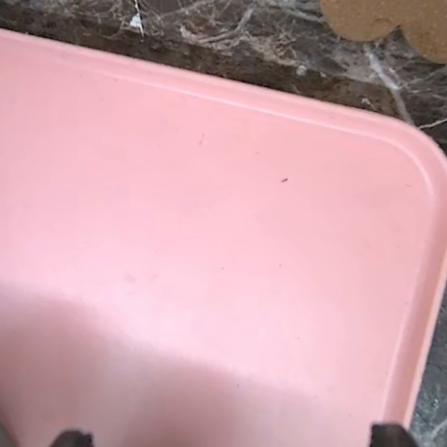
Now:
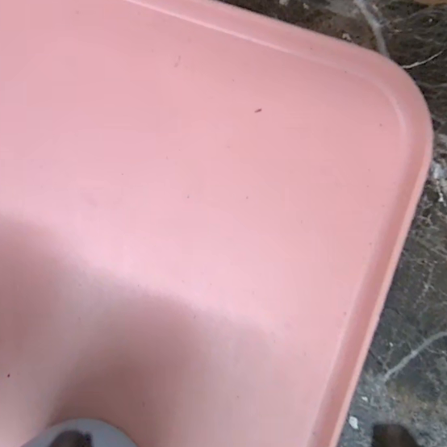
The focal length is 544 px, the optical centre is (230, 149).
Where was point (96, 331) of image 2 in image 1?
[143, 403]
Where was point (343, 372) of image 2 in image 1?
hidden
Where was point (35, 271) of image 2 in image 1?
[79, 349]
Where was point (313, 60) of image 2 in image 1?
[335, 128]
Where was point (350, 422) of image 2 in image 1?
out of view
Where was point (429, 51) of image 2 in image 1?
out of view
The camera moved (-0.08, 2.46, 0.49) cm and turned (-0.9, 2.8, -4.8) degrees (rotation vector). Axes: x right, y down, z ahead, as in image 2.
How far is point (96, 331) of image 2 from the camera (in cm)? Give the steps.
Same point in image 1: (143, 403)
Lens distortion: small, but non-square pixels can throw off triangulation
Estimated depth: about 24.4 cm
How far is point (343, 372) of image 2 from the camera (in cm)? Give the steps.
Same point in image 1: hidden, so can't triangulate
Estimated depth: about 22.6 cm
